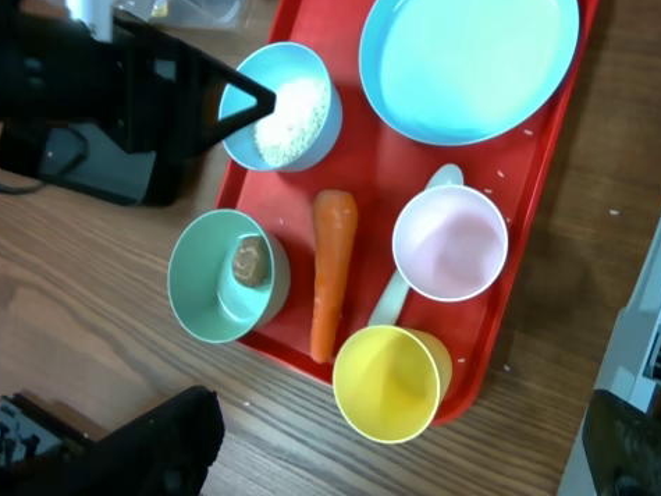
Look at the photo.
Operator: Would a sideways shift to the camera's left take the gripper toward or away from the carrot?
Robot: toward
Operator: Measuring the carrot's sideways offset from the gripper along the camera's right-to-left axis, is it negative or positive?
Robot: positive
